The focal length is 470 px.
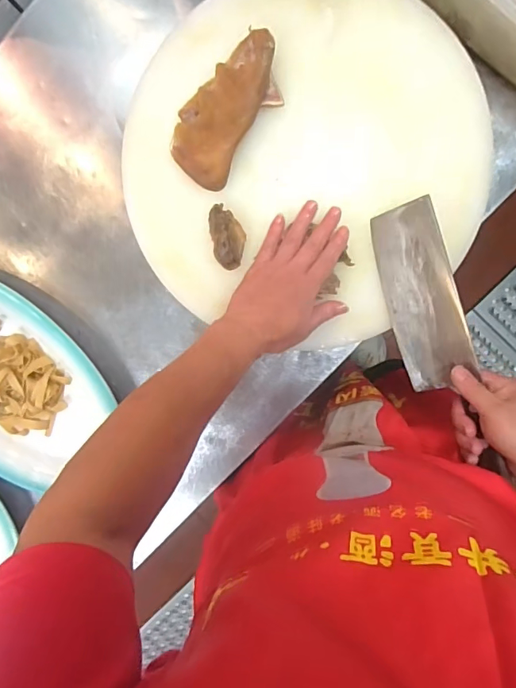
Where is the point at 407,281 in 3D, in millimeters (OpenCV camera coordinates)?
(167, -70, 521)

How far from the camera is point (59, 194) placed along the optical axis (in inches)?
24.11

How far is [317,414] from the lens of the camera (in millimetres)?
717

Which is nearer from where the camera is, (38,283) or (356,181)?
(356,181)

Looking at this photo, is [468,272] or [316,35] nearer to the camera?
[316,35]

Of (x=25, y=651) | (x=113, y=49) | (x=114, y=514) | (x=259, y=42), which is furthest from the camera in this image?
(x=113, y=49)

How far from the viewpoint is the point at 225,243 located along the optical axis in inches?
20.95

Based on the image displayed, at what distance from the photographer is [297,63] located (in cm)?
52.1

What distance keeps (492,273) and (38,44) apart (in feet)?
3.964

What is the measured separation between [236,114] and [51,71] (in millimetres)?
277

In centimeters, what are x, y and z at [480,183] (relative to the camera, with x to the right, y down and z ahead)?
(25.0, -18.0, 52.2)

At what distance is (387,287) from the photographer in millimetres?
541

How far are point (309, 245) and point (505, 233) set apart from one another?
1021mm

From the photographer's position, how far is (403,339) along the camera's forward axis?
53.6 cm

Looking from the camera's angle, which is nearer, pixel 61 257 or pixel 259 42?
pixel 259 42

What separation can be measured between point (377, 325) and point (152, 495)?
0.319 metres

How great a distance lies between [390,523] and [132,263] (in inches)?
17.73

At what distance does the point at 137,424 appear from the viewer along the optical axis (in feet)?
1.278

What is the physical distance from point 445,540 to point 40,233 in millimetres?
589

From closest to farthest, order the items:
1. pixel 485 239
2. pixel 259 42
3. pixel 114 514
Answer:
1. pixel 114 514
2. pixel 259 42
3. pixel 485 239

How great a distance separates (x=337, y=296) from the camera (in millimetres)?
543

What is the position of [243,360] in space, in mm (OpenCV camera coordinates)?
(-15, 16, 469)

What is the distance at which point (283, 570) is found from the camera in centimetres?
29.6
